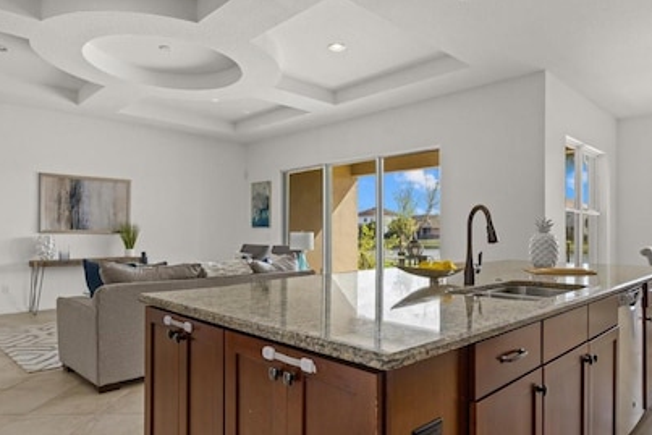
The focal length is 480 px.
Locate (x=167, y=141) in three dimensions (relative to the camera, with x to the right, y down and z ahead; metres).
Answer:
(-2.55, -1.21, 8.02)

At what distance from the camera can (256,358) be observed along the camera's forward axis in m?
1.20

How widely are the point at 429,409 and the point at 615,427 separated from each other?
1497 mm

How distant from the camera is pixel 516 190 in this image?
493 centimetres

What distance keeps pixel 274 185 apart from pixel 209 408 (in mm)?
6961

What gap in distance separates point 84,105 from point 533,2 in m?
5.58

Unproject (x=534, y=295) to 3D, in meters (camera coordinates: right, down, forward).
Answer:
(0.99, 0.37, 2.19)

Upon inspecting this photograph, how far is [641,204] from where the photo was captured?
21.1 ft

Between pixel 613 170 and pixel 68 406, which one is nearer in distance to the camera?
pixel 68 406

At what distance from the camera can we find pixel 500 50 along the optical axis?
433 centimetres

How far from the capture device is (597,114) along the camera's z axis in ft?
19.8

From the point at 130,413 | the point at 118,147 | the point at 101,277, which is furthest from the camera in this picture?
the point at 118,147

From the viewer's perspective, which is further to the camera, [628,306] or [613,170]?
[613,170]

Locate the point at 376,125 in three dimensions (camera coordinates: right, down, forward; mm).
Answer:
(700, -1237, 6578)

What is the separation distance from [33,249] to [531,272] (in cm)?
656

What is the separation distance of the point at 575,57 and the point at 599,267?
2.39 metres

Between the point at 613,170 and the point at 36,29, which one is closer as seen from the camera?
the point at 36,29

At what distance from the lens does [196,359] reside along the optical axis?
145cm

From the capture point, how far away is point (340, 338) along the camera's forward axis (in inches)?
39.6

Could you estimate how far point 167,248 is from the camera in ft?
26.1

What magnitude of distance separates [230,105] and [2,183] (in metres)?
3.12

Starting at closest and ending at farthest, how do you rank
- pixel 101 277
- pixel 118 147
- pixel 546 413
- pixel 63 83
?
pixel 546 413, pixel 101 277, pixel 63 83, pixel 118 147

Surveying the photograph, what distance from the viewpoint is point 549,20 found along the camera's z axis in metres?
3.70
